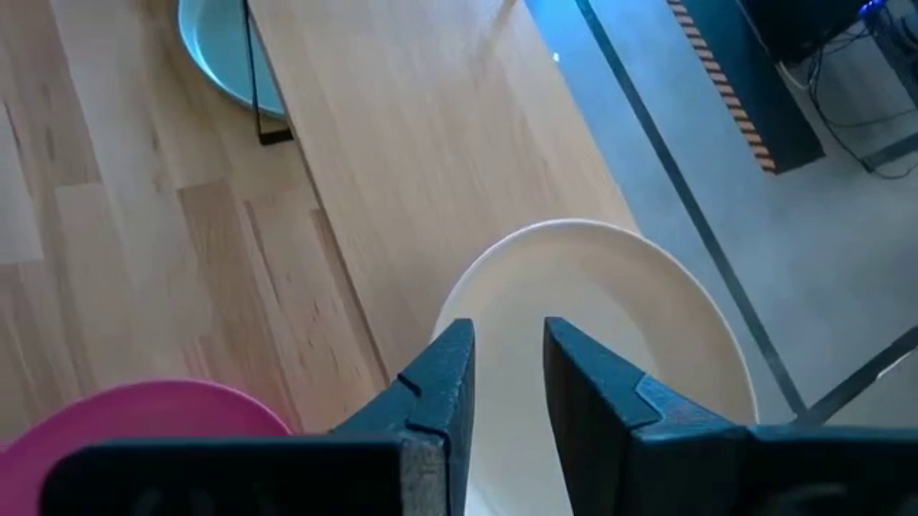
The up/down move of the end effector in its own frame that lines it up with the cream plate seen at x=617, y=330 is 81mm down.
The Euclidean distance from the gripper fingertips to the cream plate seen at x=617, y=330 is 185mm.
